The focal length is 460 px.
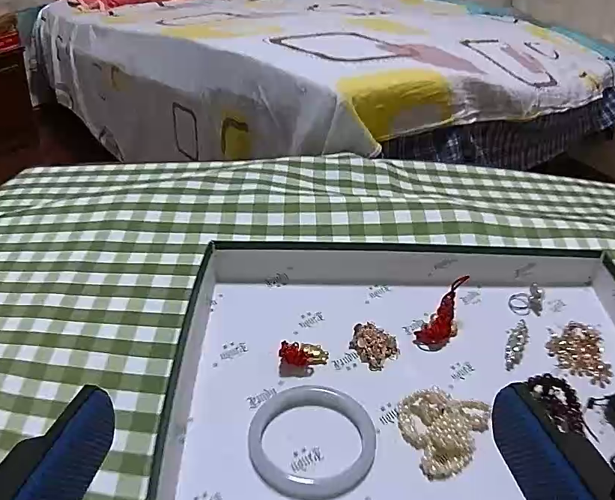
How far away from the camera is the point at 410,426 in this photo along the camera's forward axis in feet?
0.794

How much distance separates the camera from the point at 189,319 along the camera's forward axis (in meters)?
0.273

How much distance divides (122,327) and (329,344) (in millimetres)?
145

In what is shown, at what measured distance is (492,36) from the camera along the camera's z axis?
3.691ft

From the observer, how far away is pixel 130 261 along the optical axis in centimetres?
36.4

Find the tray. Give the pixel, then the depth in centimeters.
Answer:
(185, 378), 25.3 centimeters

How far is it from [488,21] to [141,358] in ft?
5.348

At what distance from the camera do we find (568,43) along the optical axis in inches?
50.95

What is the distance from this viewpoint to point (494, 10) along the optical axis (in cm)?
157.5

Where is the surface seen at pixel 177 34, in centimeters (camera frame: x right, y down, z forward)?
(-26.1, -43.5, 83.6)

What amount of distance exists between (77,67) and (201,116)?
2.941 ft

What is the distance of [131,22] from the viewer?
1.151m

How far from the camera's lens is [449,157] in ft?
2.269

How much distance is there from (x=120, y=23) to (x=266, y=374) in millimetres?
1249

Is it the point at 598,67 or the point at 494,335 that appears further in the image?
the point at 598,67

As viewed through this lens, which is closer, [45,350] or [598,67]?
[45,350]

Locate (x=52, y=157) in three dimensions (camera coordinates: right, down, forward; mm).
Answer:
(-1076, -398, 1713)

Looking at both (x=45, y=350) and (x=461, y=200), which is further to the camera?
(x=461, y=200)
